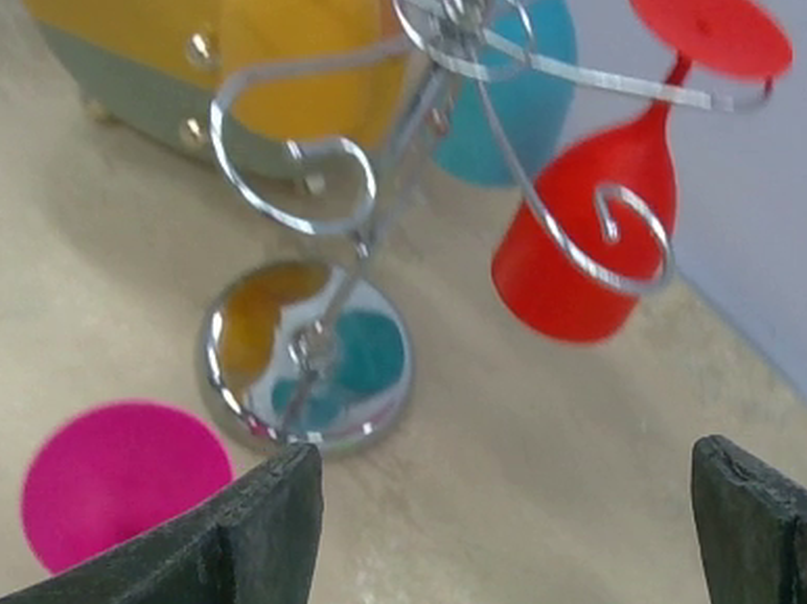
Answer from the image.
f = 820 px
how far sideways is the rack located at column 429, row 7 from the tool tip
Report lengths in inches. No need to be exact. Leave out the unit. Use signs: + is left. 1
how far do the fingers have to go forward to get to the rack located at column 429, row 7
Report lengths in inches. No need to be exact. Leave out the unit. 8
